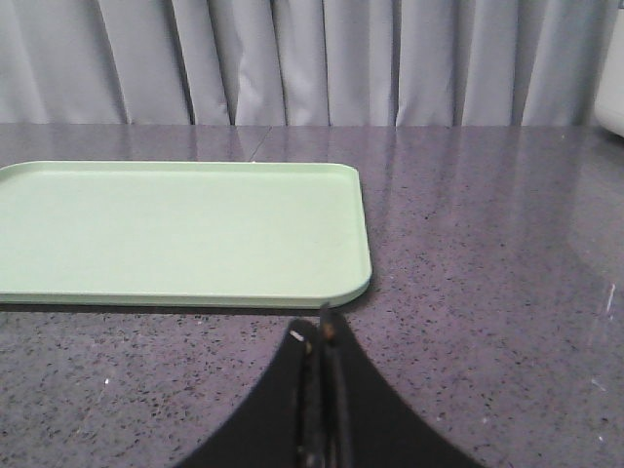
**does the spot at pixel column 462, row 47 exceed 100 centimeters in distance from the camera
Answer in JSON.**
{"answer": false}

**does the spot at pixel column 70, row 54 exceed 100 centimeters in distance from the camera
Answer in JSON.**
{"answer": false}

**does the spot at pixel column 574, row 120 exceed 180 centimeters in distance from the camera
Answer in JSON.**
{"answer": false}

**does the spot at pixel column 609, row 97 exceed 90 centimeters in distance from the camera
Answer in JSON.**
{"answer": false}

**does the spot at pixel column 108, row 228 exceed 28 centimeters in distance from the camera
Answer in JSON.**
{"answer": true}

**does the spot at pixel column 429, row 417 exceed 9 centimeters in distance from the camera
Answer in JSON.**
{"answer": true}

